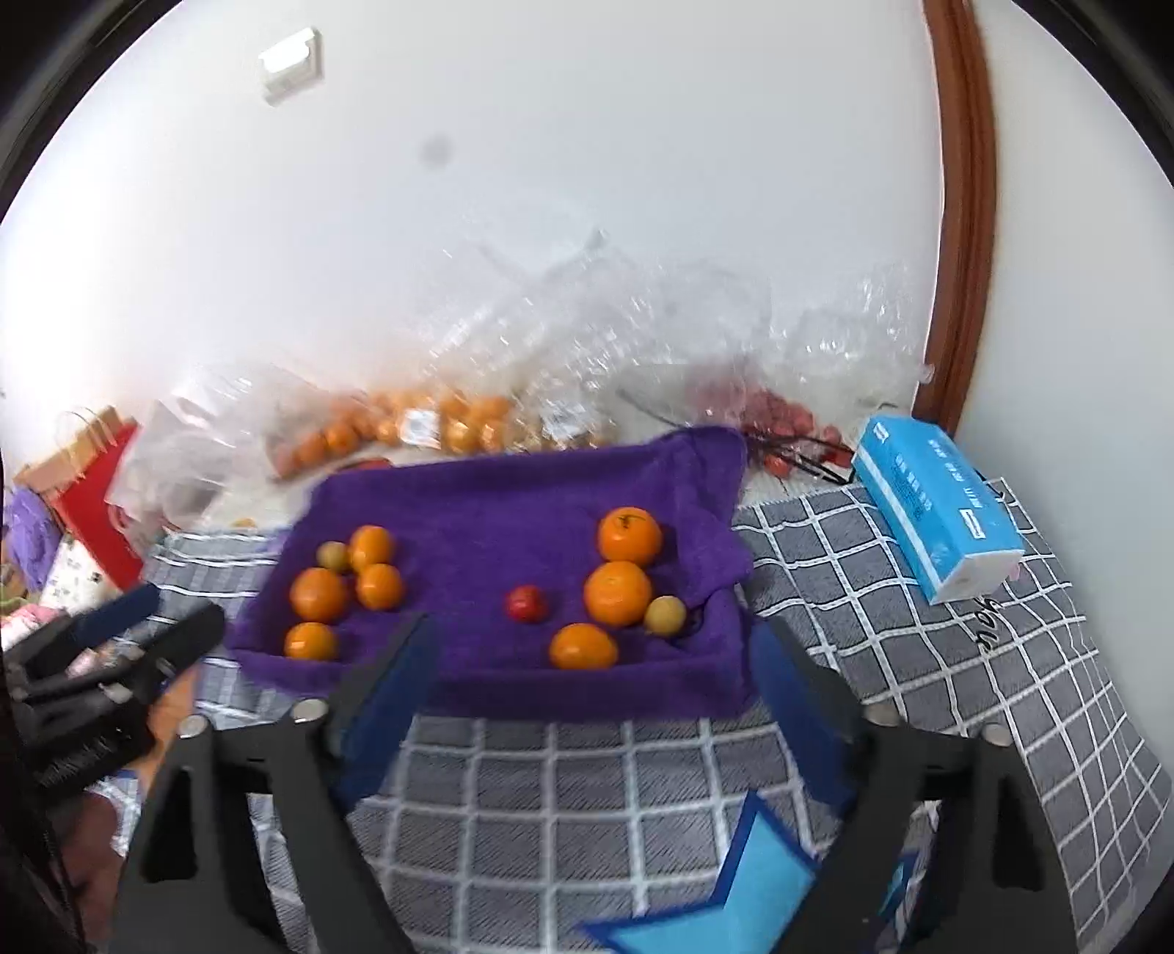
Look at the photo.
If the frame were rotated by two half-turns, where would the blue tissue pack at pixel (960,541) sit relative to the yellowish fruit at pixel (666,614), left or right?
right

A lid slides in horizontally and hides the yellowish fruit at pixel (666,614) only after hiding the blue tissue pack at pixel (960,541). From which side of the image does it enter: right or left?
right

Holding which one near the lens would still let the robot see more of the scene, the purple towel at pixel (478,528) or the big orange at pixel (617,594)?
the big orange

